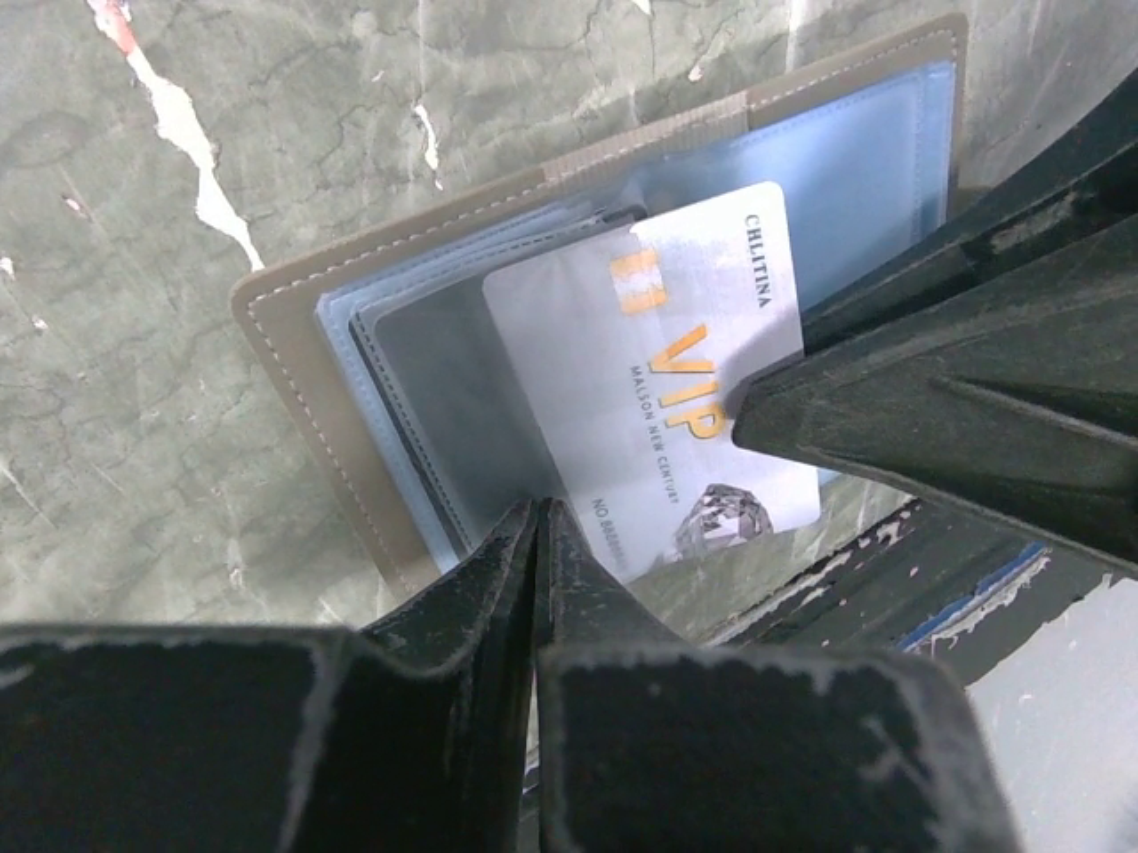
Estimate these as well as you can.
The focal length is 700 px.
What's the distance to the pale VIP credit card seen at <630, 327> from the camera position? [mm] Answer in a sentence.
Along the camera's viewing axis, the pale VIP credit card seen at <630, 327> is 132 mm out.

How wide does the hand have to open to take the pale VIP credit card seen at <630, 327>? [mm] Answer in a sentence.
Width-wise, the pale VIP credit card seen at <630, 327> comes in at 53 mm.

